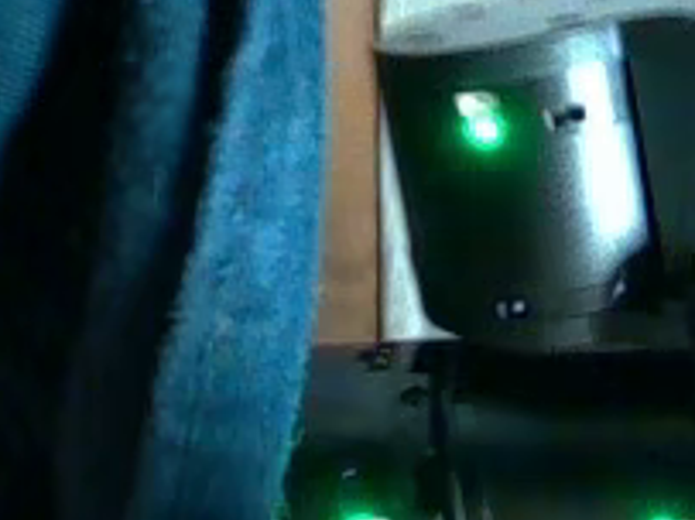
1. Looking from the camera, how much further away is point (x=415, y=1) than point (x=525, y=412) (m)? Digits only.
0.432
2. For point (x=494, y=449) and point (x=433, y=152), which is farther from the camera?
point (x=494, y=449)
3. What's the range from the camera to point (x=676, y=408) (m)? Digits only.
0.228
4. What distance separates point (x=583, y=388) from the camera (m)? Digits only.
0.235
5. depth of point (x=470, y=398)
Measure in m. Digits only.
0.241
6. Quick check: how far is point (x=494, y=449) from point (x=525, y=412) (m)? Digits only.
0.010
